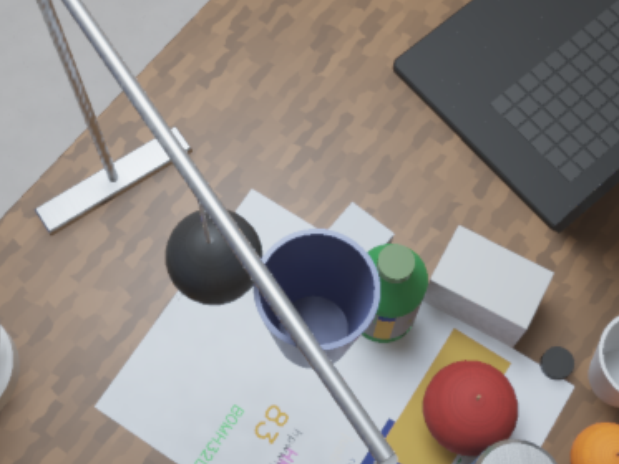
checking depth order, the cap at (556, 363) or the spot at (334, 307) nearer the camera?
The spot at (334, 307).

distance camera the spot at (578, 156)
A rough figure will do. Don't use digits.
One hundred eight centimetres.

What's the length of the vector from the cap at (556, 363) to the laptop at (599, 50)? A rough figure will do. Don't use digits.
Thirty-three centimetres.

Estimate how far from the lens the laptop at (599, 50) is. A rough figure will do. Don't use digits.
One hundred twelve centimetres.

